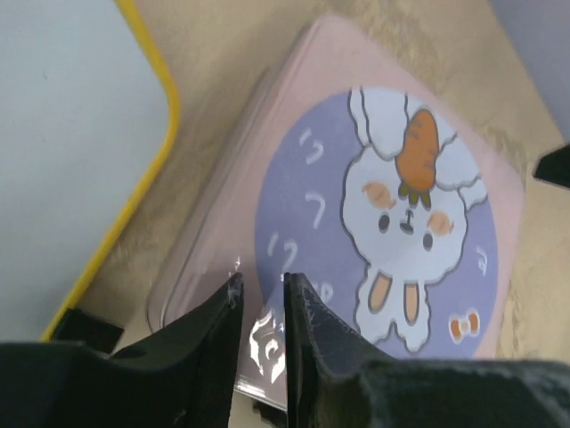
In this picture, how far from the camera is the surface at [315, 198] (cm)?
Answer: Around 17 centimetres.
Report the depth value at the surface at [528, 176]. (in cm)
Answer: About 36 centimetres.
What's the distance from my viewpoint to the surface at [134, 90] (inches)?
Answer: The depth is 6 inches.
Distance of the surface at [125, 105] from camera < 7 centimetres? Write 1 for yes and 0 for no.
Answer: 0
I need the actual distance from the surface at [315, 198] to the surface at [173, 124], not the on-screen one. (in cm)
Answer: Around 7 centimetres, point to point.
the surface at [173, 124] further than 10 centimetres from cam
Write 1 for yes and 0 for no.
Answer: 1
